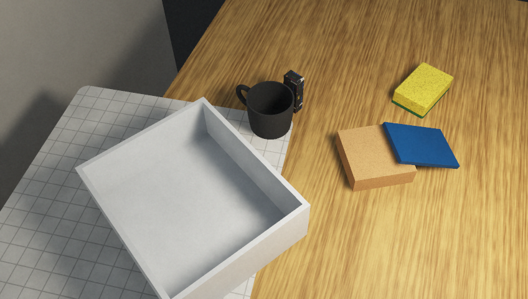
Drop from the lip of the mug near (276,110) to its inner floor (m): 0.068
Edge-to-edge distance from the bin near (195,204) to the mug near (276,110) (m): 0.057
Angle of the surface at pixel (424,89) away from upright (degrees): 90
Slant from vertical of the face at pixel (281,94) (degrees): 2
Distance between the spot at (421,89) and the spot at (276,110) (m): 0.280
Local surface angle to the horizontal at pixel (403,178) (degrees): 90
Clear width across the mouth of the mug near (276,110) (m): 0.081
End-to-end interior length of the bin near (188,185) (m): 0.262
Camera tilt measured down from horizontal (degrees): 53
